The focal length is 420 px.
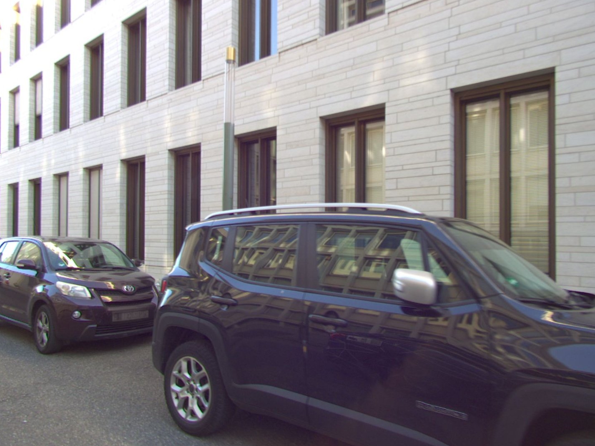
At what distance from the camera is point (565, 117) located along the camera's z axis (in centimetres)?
556

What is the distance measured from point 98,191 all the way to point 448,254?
44.3 ft

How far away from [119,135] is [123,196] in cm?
180

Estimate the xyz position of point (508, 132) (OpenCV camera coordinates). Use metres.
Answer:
(3.06, -1.28, 6.23)

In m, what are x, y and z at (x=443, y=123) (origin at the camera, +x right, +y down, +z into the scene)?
(2.22, -1.49, 6.49)

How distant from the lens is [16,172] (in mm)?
17389

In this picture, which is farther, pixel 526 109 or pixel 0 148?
pixel 0 148

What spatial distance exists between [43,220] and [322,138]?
12.7 meters

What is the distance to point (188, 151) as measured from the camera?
1063cm

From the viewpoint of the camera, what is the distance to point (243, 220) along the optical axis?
3.05 m

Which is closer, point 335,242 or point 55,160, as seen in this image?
point 335,242

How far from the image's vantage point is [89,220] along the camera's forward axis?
13.7 meters

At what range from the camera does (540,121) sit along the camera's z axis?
6110 mm

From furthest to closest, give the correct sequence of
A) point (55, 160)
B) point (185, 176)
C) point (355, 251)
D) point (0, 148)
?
point (0, 148), point (55, 160), point (185, 176), point (355, 251)

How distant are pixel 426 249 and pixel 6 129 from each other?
21661 millimetres

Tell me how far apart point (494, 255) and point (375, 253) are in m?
0.62

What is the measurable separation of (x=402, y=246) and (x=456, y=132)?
478 cm

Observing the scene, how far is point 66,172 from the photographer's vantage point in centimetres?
1438

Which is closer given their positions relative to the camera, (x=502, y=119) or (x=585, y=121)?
(x=585, y=121)

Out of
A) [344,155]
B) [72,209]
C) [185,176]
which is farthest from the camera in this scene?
[72,209]

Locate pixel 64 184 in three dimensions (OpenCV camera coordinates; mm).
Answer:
(-8584, -1363, 14950)

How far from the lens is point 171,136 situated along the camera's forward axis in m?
10.6

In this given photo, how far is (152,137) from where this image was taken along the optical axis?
1119 cm
